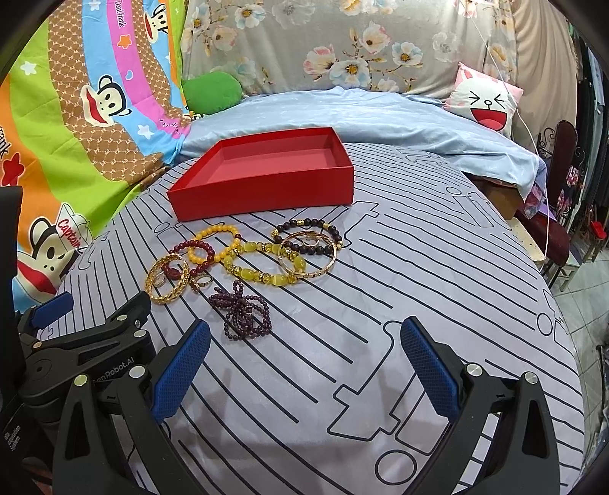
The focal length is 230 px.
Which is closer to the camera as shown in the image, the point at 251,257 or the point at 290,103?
the point at 251,257

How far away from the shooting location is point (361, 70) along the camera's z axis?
96.7 cm

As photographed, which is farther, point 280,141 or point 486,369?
point 280,141

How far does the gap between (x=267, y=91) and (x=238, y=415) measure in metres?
1.44

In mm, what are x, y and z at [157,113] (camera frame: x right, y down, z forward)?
(-511, -490, 579)

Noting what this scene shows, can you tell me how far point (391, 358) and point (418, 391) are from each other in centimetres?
3.3

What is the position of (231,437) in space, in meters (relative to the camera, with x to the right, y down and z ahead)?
(-0.047, 0.115, 0.112)

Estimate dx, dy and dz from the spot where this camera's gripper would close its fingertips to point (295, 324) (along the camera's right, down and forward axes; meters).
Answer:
(-0.009, 0.016, 0.047)

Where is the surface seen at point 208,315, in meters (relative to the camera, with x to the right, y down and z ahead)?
(-0.085, 0.051, 0.188)

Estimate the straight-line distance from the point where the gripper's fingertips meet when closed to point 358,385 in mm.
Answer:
59

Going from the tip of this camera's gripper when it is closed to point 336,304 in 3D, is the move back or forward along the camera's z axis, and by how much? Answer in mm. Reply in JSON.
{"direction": "forward", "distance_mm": 57}

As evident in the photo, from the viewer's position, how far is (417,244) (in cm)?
22.7

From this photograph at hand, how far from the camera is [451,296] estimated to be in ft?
0.58

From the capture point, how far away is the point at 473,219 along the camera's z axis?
25.0 cm

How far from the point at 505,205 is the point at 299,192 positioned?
2.291 feet

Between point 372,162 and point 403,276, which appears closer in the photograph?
point 403,276

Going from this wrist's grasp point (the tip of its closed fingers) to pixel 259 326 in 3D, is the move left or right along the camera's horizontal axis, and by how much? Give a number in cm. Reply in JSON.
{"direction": "left", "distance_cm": 3.6}

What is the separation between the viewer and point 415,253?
0.715ft

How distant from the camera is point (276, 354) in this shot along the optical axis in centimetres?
15.9

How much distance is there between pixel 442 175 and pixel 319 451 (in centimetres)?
42.2

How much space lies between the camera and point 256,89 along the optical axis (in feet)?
3.57

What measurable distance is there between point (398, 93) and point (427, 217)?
124.0 cm

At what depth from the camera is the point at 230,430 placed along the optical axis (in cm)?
11.6

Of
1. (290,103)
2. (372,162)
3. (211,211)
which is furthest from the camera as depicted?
(290,103)

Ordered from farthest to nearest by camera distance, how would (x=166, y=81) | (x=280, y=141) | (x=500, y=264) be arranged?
(x=166, y=81), (x=280, y=141), (x=500, y=264)

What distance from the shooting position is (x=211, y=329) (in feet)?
0.58

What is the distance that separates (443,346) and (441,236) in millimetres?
189
